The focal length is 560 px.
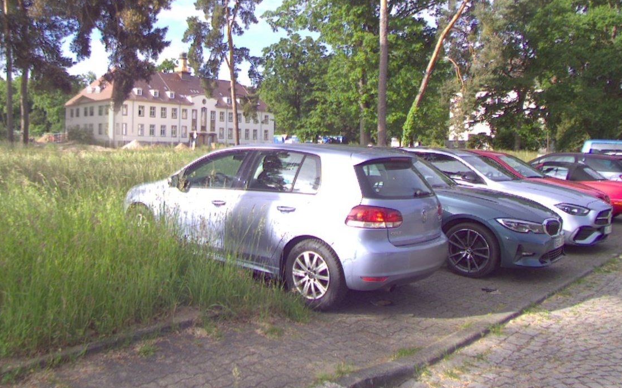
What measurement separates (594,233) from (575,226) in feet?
1.15

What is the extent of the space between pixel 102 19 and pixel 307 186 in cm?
683

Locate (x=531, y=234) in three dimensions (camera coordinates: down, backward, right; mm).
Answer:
(431, -6890, 2455)

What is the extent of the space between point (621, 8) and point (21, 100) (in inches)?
2489

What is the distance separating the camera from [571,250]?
9197 mm

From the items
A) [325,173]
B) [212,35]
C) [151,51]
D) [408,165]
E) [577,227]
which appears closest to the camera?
[325,173]

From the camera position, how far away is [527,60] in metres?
65.0

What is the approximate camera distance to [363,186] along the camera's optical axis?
514 centimetres

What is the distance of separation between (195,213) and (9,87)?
34.3 metres

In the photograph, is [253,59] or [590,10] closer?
[253,59]

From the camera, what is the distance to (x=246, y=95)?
6290 cm

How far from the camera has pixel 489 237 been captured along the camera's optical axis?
6950mm

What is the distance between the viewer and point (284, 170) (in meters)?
5.66

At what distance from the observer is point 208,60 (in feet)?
201

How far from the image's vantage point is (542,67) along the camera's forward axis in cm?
6888

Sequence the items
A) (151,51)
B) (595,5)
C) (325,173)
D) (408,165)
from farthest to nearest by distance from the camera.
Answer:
(595,5) → (151,51) → (408,165) → (325,173)

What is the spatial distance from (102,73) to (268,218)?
4926mm

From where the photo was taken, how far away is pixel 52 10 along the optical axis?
7075 mm

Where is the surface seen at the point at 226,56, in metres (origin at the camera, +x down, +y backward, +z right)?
(-14.76, -61.08, -9.49)

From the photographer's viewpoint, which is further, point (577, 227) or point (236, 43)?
point (236, 43)

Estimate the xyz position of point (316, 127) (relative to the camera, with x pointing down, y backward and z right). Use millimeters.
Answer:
(-9106, -79336, 621)

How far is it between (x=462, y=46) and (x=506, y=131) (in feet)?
73.6

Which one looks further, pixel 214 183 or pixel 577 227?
pixel 577 227
